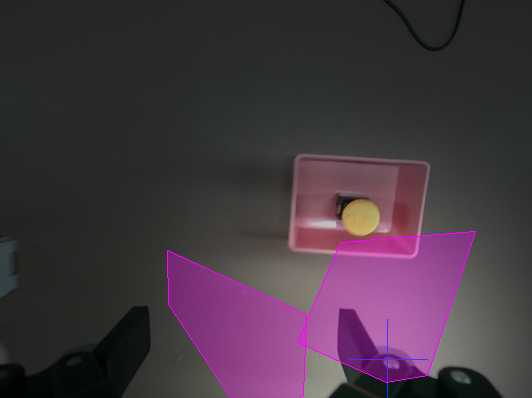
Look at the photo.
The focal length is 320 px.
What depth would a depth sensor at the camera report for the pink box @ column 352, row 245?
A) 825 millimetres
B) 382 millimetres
B

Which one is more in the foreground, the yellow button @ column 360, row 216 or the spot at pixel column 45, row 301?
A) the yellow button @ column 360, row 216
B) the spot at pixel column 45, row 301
A

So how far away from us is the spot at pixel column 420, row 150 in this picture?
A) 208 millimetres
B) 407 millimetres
B

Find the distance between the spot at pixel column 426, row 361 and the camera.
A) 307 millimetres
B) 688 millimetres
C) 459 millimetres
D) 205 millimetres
C

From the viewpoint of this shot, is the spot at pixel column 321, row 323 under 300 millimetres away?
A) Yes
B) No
B

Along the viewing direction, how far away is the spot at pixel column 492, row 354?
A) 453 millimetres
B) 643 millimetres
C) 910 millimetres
A

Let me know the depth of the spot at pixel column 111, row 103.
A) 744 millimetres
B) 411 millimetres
B

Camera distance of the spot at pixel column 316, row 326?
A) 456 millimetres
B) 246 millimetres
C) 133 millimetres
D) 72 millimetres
A

